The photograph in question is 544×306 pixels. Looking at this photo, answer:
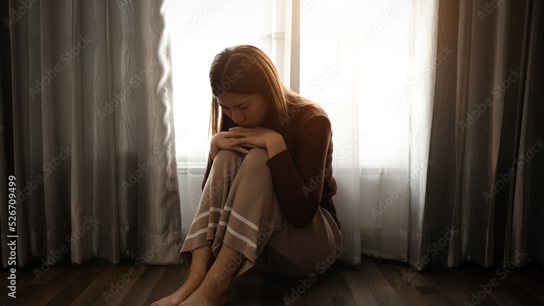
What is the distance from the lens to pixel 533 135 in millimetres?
1617

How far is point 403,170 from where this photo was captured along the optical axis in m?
1.66

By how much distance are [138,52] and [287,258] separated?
3.69ft

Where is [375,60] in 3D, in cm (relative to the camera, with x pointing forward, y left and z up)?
(165, -48, 43)

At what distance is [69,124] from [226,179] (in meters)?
0.94

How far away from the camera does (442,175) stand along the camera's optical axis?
1.65 meters

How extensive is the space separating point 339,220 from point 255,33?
976 mm

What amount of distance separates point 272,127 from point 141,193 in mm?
734

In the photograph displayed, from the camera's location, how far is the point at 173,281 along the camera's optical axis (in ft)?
4.73

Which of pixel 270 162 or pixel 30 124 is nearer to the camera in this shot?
pixel 270 162

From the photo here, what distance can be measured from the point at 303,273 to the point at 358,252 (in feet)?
1.21

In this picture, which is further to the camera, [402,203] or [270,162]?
[402,203]

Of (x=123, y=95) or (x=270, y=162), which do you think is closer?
(x=270, y=162)

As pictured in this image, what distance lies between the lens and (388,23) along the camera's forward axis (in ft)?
5.37

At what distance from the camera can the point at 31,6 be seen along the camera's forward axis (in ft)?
5.24

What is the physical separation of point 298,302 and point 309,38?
1.15 m

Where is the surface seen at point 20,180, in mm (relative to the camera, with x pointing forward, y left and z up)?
(1629, 1166, -126)

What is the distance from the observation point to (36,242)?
1667 millimetres

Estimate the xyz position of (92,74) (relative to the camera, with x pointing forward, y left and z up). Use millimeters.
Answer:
(1648, 841, 370)

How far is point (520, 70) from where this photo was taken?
1.57 m

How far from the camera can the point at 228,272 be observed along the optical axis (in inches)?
44.8
